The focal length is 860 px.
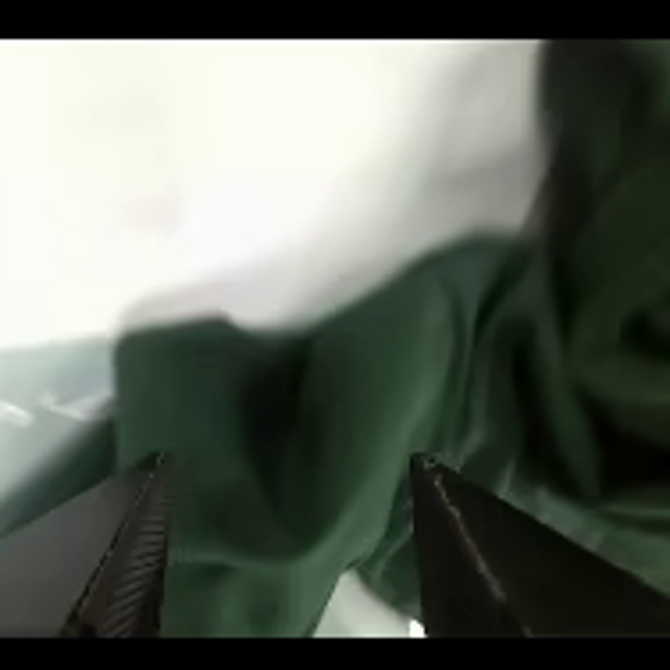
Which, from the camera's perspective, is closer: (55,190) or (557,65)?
(55,190)

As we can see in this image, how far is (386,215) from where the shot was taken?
232mm

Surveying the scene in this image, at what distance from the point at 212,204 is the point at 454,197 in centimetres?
8.1

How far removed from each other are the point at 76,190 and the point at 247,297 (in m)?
0.058

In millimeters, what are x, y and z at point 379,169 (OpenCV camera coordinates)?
(11, -42, 221)

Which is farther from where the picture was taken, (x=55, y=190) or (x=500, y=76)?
(x=500, y=76)

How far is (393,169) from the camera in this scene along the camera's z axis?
224mm

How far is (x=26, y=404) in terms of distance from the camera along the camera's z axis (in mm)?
189

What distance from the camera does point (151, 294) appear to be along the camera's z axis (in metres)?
0.196

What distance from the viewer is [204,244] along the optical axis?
0.198m

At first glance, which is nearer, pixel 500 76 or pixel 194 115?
pixel 194 115

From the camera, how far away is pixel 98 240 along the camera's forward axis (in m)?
0.179

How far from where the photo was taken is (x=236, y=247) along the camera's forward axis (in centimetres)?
20.5

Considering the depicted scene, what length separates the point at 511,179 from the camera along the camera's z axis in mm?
257

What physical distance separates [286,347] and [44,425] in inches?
2.72

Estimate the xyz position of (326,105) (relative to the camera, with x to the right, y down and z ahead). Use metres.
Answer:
(-0.002, -0.053, 0.199)

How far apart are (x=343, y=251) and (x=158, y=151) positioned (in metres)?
0.067

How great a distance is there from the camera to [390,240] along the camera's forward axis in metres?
0.239

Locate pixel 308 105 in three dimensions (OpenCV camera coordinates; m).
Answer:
(-0.006, -0.052, 0.196)

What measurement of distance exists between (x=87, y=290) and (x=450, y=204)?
110 millimetres
